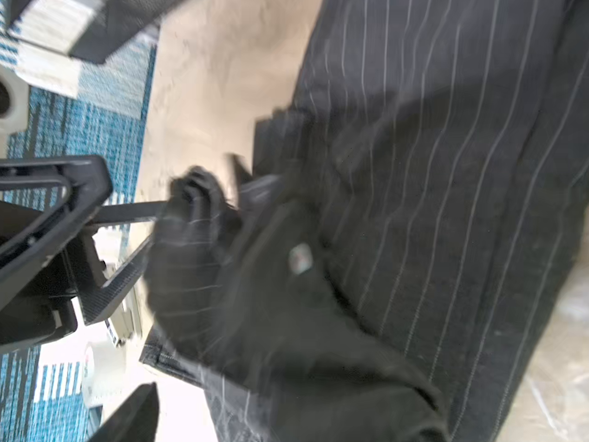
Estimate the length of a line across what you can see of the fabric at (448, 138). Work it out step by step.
True size ≈ 17.1 cm
Edge pixels: (303, 66), (584, 206)
Size in the image = √((584 − 303)² + (206 − 66)²) = 314 px
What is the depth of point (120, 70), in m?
0.583
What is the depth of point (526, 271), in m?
0.127
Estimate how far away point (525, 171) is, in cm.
12.7
